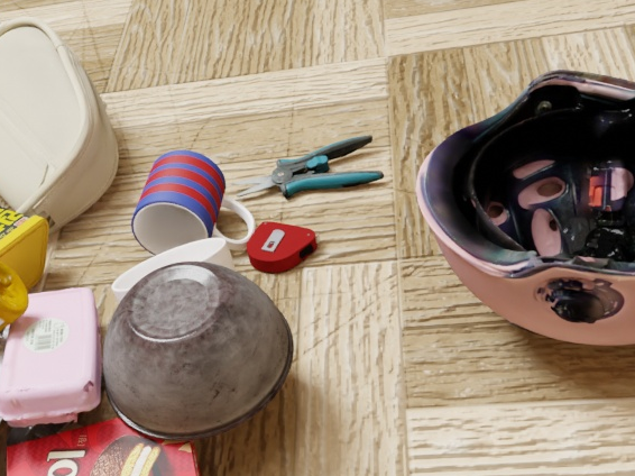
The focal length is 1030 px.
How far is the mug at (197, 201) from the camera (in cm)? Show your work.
Opposite edges: (130, 221), (255, 222)
True span ≈ 11.7 cm
Span in pixels = √((255 − 130)² + (222 − 221)²) = 125 px
Distance = focal length × true span / span in pixels = 1030 × 11.7 / 125 = 96.4 cm
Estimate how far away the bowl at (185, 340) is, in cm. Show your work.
Opposite edges: (102, 351), (293, 351)
True span ≈ 13.9 cm
Span in pixels = 293 − 102 = 191 px
Distance = focal length × true span / span in pixels = 1030 × 13.9 / 191 = 75.0 cm
